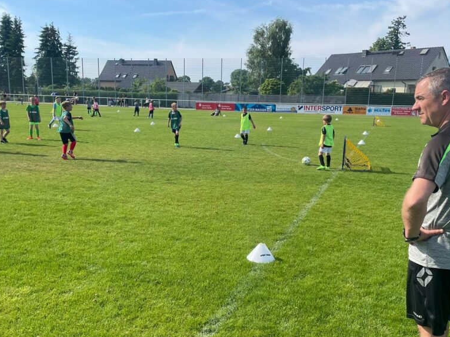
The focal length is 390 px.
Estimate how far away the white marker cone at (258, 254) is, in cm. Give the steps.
Opposite edges: (246, 257), (274, 257)
Physical size ≈ 37.0 cm
Apparent size = 274 - 246 = 28 px
Distance from the camera = focal length * physical size / apparent size = 390 * 37.0 / 28 = 515.4 cm
